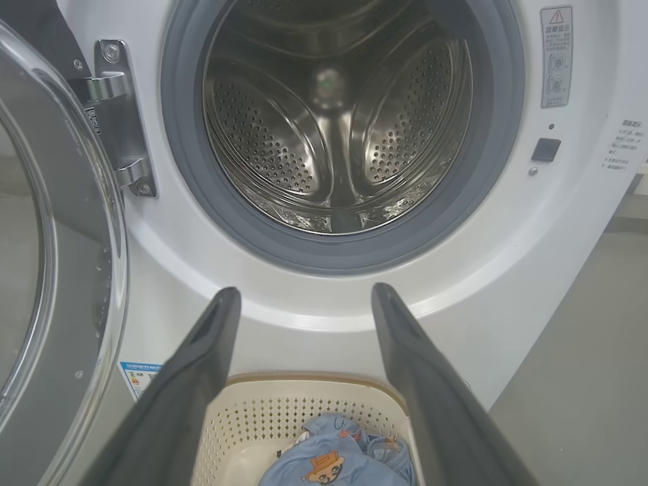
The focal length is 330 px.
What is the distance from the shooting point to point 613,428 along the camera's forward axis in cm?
56.5

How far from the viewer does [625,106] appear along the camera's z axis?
0.908 ft

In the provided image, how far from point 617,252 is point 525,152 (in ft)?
3.599

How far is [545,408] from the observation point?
1.937 ft

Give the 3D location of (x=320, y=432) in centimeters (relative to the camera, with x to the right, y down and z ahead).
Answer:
(-0.4, 25.3, 44.8)

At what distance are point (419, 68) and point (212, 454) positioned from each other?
0.648 metres

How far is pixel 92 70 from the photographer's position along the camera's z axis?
257mm

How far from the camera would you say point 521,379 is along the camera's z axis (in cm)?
63.2

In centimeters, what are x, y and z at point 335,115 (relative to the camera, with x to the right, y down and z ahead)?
(2.0, -22.6, 59.1)

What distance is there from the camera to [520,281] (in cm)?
38.3

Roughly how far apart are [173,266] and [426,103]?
0.474m

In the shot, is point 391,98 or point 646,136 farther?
point 391,98

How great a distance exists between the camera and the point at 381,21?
1.597 ft

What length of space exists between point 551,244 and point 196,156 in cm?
37.1

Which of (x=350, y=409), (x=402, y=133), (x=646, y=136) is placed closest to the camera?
(x=646, y=136)

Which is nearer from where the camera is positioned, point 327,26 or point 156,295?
point 156,295

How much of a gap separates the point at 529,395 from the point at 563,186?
1.503 feet

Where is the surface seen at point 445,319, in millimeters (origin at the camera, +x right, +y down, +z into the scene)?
(148, 94, 414)

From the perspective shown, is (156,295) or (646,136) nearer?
(646,136)

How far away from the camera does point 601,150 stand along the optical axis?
0.299 metres

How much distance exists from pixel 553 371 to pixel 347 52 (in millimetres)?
706

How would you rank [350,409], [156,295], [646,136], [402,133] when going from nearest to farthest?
[646,136] < [156,295] < [350,409] < [402,133]

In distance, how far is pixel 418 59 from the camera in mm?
531
